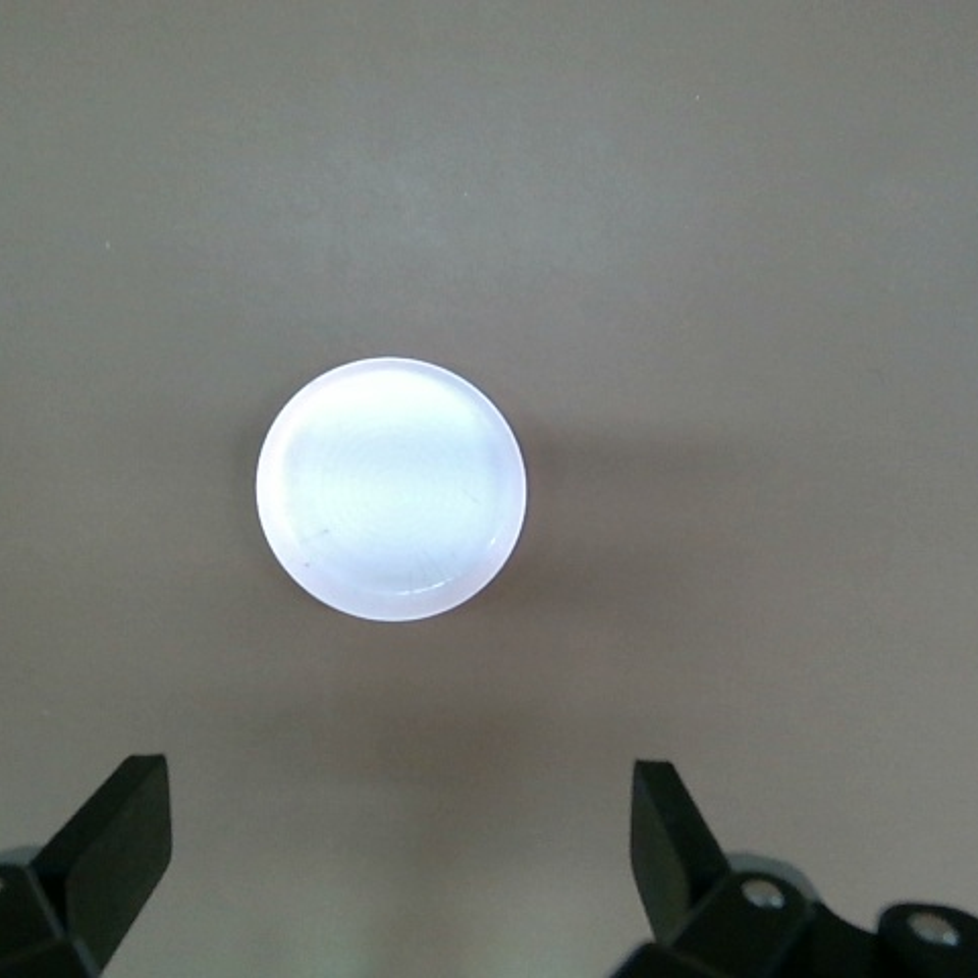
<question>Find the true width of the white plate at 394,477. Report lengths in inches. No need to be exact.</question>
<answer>7 inches</answer>
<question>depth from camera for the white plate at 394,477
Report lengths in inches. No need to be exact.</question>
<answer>22 inches</answer>
